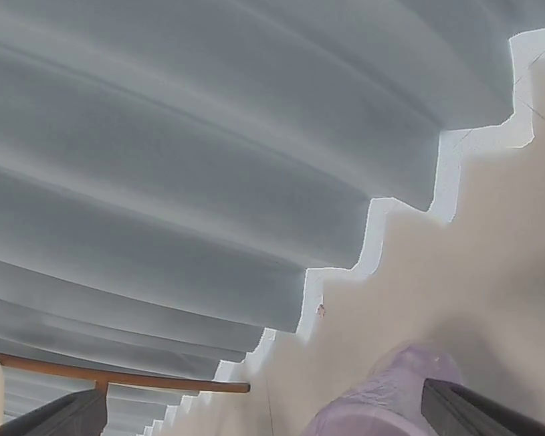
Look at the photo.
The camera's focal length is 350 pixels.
how far apart the spot at (x=196, y=65) and the spot at (x=455, y=174)
1) 21.2 cm
2) 41.3 cm
3) 10.9 cm
2
Find which of the spot at (x=455, y=174) and the spot at (x=518, y=221) lies farther from the camera.
1) the spot at (x=455, y=174)
2) the spot at (x=518, y=221)
1
From this vantage point, how far off is the spot at (x=356, y=138)?
1) 22.0 cm
2) 11.0 cm
3) 44.1 cm
3
depth from camera for the spot at (x=196, y=65)
1) 34.7 cm
2) 11.7 cm
3) 20.2 cm
4) 6.8 cm
1
Is the spot at (x=25, y=303) or the spot at (x=179, y=359) the nearer one?
1) the spot at (x=25, y=303)
2) the spot at (x=179, y=359)
1
